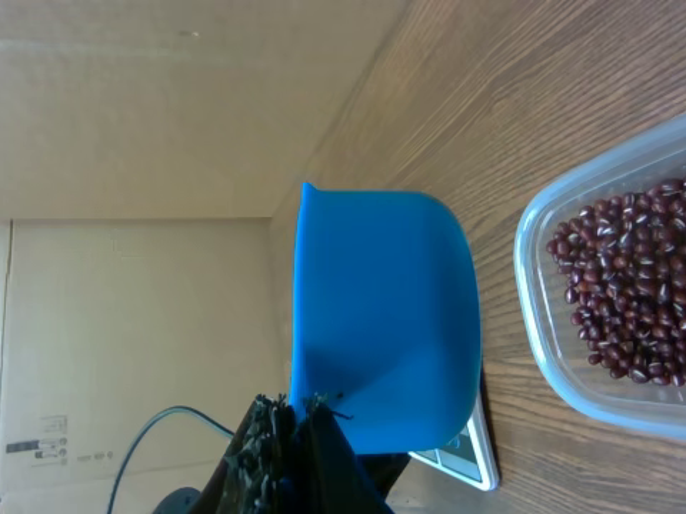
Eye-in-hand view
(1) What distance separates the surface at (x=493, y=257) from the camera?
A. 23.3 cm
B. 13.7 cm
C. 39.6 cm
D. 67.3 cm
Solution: C. 39.6 cm
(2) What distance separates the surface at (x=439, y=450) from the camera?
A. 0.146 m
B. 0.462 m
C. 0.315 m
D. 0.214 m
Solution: B. 0.462 m
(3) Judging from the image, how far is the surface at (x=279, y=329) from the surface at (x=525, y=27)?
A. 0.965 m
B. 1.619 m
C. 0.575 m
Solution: A. 0.965 m
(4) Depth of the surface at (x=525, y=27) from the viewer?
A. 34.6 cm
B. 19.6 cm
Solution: A. 34.6 cm
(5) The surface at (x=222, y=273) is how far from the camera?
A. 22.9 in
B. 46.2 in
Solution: B. 46.2 in
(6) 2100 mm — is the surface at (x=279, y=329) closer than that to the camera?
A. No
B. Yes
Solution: B. Yes
